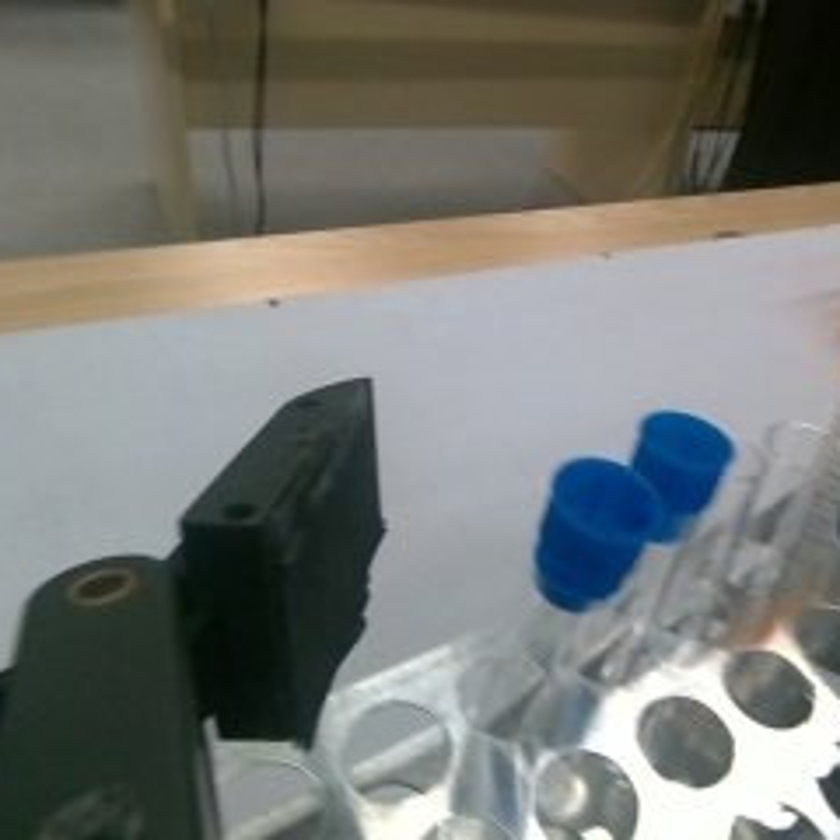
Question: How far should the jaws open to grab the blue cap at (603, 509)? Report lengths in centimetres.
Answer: 1.4

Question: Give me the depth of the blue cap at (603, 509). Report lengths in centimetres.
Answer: 11.0

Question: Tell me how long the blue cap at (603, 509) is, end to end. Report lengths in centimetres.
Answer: 2.3

